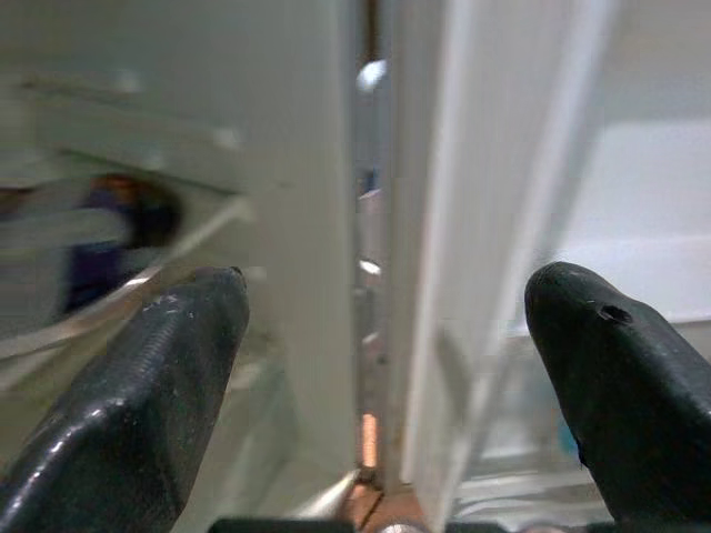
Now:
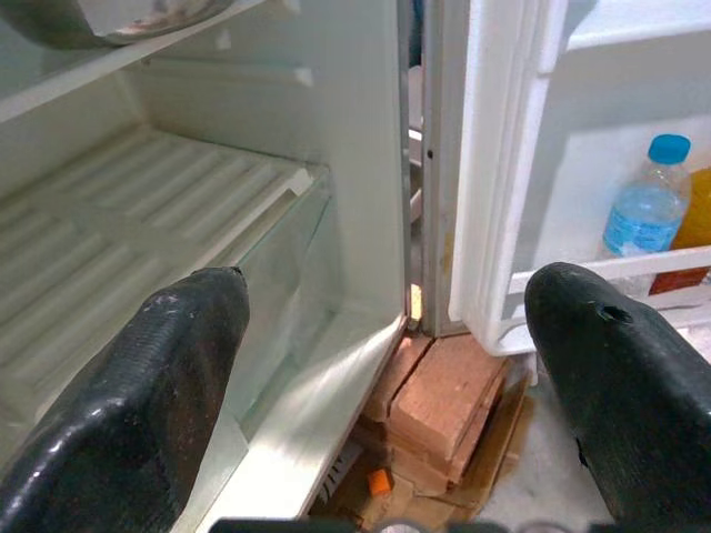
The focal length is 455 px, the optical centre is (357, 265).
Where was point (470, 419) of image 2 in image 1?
out of view
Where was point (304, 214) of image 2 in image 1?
[250, 402]
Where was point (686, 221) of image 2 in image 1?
hidden
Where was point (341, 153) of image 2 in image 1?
[292, 341]
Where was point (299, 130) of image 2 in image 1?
[250, 314]
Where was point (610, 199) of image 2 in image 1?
hidden
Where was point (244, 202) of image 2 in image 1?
hidden
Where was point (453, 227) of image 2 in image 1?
[404, 419]
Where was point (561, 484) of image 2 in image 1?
out of view
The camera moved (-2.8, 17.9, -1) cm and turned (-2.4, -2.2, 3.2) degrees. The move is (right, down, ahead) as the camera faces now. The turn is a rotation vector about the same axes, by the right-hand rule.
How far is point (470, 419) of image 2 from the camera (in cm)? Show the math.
Match in image 1: out of view, so can't triangulate
Depth by eye ≈ 61.2 cm
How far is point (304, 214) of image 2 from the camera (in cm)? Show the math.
Match in image 1: (250, 402)
Lens distortion: small
Without the rotation = (250, 402) rotated by (2.4, 2.2, -3.2) degrees = (277, 386)
Disparity in y = 386 - 214 = 172 px
Pixels from centre = 386 - 265 = 121 px
Depth = (focal length × move down - pixels from centre × move ahead) / disparity = (455 × 17.9 - 121 × (-1)) / 172 = (8144.5 - (-121)) / 172 = 8265.5 / 172 = 48.1 cm
